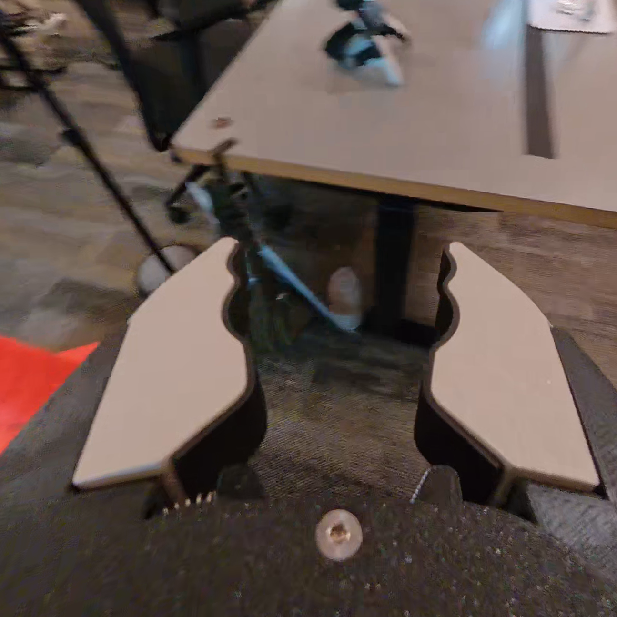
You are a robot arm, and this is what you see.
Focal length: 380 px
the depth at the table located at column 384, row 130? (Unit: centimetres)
Judging by eye, the table located at column 384, row 130 is 60.5cm from the camera.
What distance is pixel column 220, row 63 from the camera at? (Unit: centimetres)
The estimated depth of pixel column 220, row 63 from the camera is 120.8cm.
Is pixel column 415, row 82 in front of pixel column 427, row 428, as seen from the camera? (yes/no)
No.
